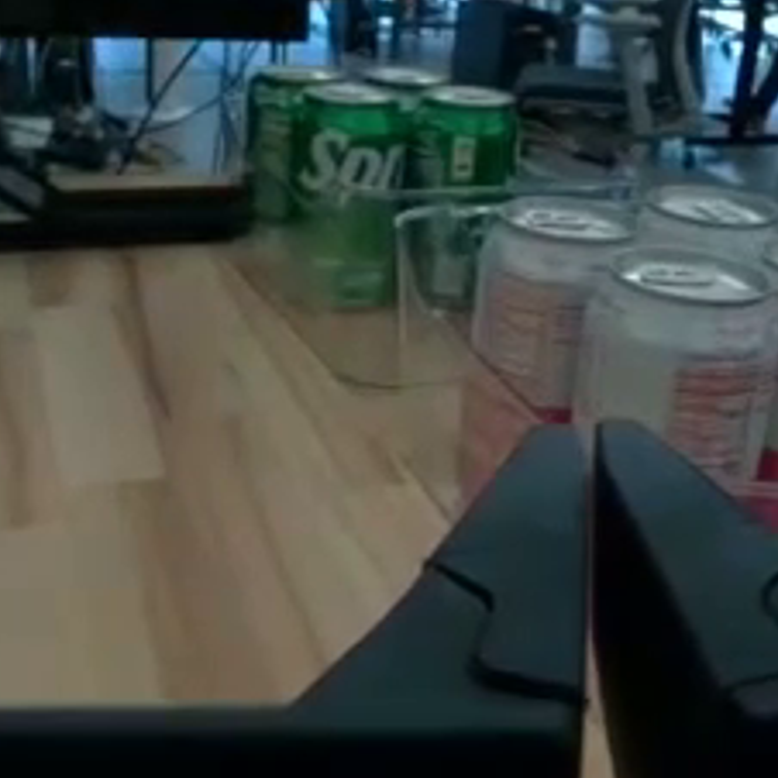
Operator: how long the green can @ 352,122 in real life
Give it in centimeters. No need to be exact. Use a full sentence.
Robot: From one end to the other, the green can @ 352,122 is roughly 13 centimeters.
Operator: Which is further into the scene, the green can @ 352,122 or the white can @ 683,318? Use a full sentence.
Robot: Between the green can @ 352,122 and the white can @ 683,318, the object deeper in the scene is the green can.
